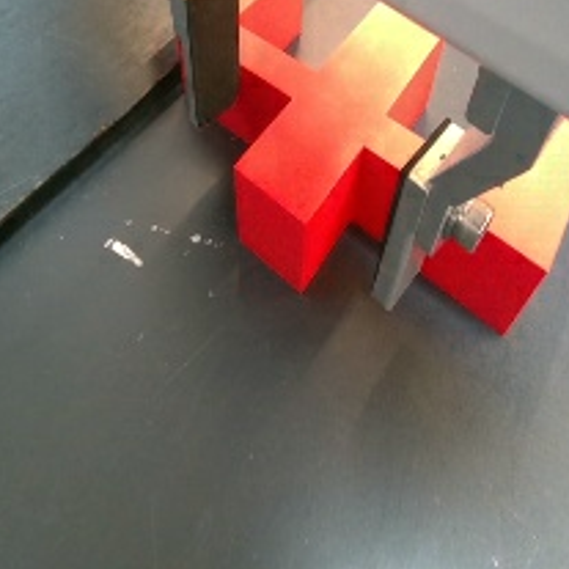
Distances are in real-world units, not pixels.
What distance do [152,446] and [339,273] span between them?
0.079 metres

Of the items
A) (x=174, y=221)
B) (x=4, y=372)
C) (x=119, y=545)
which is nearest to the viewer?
(x=119, y=545)

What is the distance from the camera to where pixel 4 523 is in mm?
121

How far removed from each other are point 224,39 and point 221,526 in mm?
117

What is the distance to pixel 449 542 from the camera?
12.4 cm

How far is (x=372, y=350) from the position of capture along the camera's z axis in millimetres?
148

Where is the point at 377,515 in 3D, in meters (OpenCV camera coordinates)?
(0.027, 0.050, 0.126)

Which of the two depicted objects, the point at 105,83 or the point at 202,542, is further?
the point at 105,83

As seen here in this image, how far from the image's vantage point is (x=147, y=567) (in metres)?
0.118

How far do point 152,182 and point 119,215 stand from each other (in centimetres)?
1.8

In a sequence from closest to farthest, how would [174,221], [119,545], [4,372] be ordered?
[119,545] → [4,372] → [174,221]

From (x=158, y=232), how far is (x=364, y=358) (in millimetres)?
86

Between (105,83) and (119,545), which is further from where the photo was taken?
(105,83)

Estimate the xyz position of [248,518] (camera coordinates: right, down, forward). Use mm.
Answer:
(-10, 50, 124)

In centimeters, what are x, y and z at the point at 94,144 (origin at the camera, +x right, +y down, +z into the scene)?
(-8.5, -4.7, 18.7)

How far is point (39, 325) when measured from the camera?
0.148 m

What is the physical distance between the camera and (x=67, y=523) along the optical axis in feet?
0.399

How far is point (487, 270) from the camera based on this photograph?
14.1 cm

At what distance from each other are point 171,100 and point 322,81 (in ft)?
0.259

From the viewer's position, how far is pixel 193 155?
0.185m

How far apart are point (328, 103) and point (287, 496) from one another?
0.333 ft

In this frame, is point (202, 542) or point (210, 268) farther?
point (210, 268)

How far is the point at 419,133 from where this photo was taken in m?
0.195
